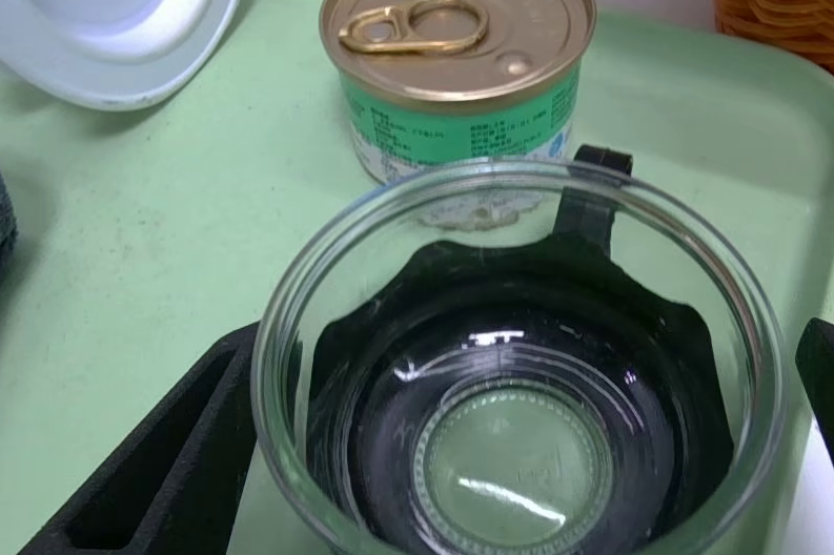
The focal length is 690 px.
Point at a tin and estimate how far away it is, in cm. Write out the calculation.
Pixel: (459, 77)
Opposite edges: (342, 85), (577, 85)
Size in the image = 577 - 342 = 235 px
Physical size: about 5.5 cm
Depth = focal length * physical size / size in the image = 690 * 5.5 / 235 = 16.1 cm
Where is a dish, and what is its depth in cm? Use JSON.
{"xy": [517, 409], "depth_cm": 14.0}
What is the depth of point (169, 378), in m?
0.166
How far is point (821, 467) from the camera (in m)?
0.157
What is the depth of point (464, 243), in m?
0.130
